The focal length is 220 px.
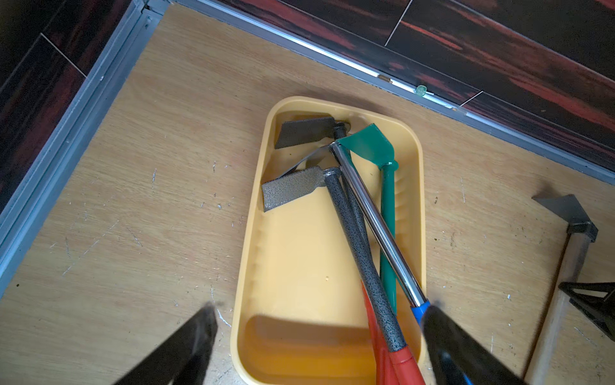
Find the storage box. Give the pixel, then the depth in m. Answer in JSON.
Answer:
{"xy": [299, 267], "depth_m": 0.334}

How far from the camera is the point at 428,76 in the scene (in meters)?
0.447

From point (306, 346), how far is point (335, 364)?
1.81 inches

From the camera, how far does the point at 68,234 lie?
0.288 m

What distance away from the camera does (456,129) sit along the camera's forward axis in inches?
18.46

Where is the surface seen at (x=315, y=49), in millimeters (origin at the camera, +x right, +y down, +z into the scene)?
(3, -276, 439)

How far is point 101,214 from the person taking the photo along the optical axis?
0.300 meters

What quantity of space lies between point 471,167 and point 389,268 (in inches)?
12.31

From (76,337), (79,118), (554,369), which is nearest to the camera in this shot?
(76,337)

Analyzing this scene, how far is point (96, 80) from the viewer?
1.221 ft

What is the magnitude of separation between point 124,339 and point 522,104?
78.3cm

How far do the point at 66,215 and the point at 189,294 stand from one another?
0.192 meters

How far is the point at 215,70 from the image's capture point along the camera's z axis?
0.382 m

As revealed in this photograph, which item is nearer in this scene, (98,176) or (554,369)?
(98,176)

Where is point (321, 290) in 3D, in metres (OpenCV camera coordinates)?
(0.012, 0.139, 0.335)

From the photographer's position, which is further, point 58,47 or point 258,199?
point 58,47

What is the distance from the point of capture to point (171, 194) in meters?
0.323

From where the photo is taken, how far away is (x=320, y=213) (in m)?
0.360
